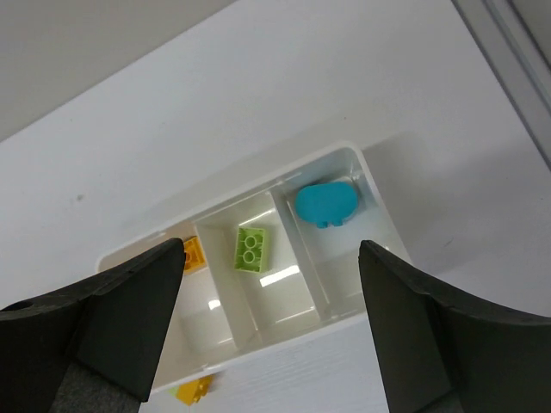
**Estimate the camera's range to point x=507, y=83. Use mm. Roughly is fine.**
346 millimetres

**By how much does the camera's distance to point x=99, y=94 exceed its distance to point x=516, y=60? Use mm. Roughly is fine.**
127 millimetres

**For this image, determine the depth of point x=262, y=254. Use mm. Roughly is fine.**
359 millimetres

**What's the distance from my viewpoint to point x=270, y=322? Use mm. Roughly is fine.**
374 millimetres

**What depth would a depth sensor at the camera report for point x=501, y=166? Use mm. Roughly is fine.**
334 millimetres

**Say how far point x=385, y=397 is from point x=516, y=60. Use mm. Roughly is fine.**
374 millimetres

**What's the z-distance of point x=385, y=397 from the camera? Use mm. Roughly is fine.**
340 millimetres

**If you measured straight from point x=270, y=322 to point x=262, y=254 with a ruler, what would you get? Use mm. Roughly is fine.**
80 millimetres

